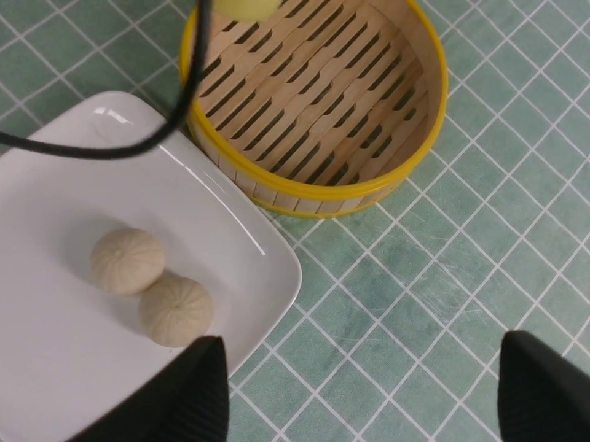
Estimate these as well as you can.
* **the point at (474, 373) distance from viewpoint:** 47.1 centimetres
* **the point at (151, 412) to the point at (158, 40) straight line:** 48.7 centimetres
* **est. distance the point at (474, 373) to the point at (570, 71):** 34.2 centimetres
